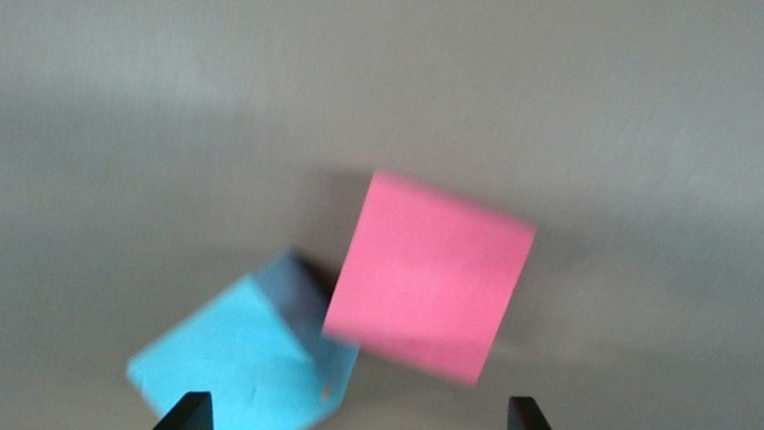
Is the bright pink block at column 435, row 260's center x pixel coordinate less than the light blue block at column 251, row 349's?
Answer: No.
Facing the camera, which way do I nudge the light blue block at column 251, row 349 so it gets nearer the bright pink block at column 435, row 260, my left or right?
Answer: Left.
